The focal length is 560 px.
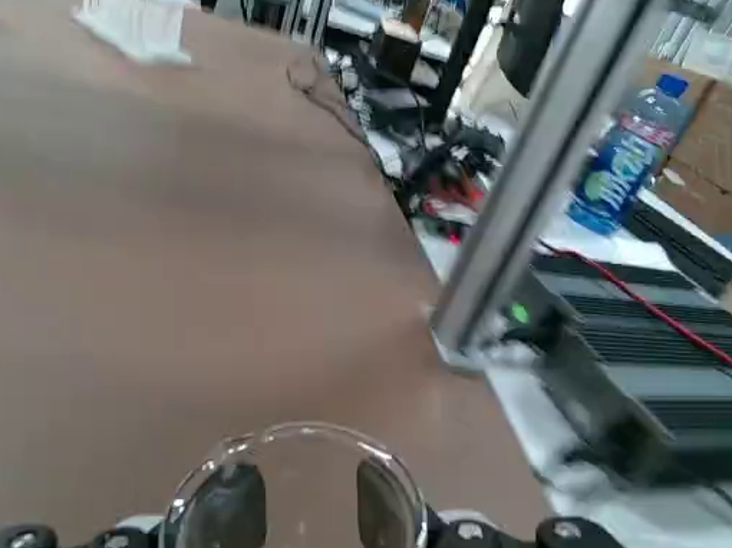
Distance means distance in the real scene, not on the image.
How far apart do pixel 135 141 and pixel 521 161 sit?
0.414m

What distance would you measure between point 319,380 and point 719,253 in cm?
82.3

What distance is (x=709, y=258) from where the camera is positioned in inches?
34.51

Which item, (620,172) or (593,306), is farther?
(620,172)

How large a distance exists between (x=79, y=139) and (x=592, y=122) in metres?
0.475

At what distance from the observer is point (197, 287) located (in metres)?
0.410

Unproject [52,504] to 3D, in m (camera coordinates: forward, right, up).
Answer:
(0.242, -0.141, -0.104)

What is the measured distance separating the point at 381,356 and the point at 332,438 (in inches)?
10.66

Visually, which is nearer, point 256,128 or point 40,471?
point 40,471

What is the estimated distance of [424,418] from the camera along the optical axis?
0.371 metres

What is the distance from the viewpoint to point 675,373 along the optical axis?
1.418 feet

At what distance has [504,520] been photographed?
32.1 centimetres

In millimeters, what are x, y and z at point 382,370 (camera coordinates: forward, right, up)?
(399, 12, -70)

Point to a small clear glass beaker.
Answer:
(296,502)

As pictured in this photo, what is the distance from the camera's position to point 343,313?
0.443 metres

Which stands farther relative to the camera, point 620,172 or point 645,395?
point 620,172

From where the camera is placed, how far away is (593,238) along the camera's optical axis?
0.832 m

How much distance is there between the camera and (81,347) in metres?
0.324
